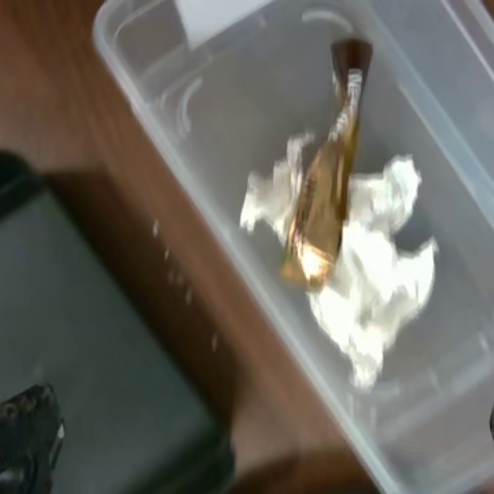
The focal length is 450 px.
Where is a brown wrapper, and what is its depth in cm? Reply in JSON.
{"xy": [321, 207], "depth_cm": 30.4}
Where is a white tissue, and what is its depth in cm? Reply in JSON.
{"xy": [372, 297], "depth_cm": 31.3}
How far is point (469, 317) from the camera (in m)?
0.34
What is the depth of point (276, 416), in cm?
33.3
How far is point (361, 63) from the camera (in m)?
0.30
